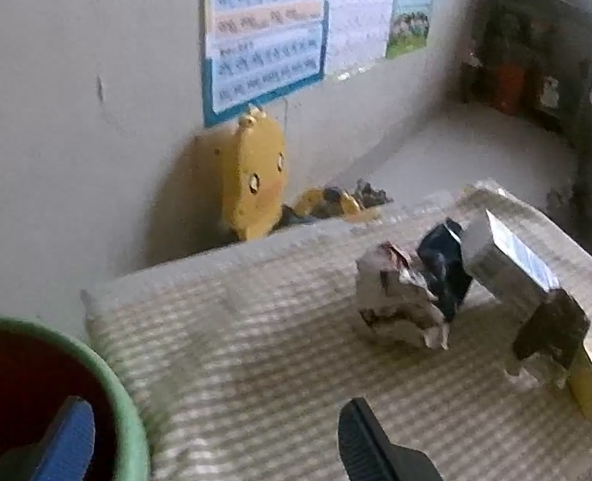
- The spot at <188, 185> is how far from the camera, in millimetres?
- approx. 782 mm
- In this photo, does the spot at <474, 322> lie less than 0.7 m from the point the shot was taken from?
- yes
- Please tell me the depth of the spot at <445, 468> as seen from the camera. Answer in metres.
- approx. 0.278 m
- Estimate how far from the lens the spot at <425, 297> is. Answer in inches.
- approx. 13.1 in
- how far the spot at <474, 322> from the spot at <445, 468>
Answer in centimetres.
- approx. 14.9 cm
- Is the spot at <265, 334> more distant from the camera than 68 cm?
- no
